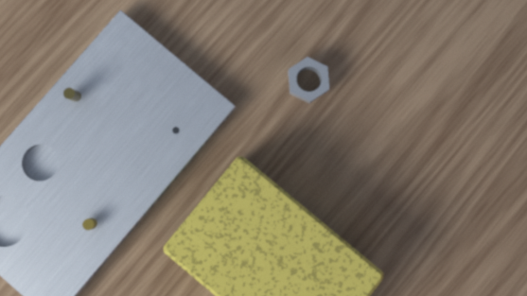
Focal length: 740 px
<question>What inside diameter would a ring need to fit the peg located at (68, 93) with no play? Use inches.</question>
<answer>0.3</answer>
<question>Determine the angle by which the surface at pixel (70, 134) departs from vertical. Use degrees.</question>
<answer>90</answer>
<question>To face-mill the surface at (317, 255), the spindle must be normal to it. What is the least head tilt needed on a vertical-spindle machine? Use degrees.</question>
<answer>0</answer>
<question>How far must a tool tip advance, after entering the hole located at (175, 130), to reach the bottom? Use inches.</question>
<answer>0.3</answer>
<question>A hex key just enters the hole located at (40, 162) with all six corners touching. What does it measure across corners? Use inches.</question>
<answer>0.9</answer>
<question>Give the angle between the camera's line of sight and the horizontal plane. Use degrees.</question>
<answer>88</answer>
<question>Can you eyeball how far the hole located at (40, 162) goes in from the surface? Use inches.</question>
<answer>0.3</answer>
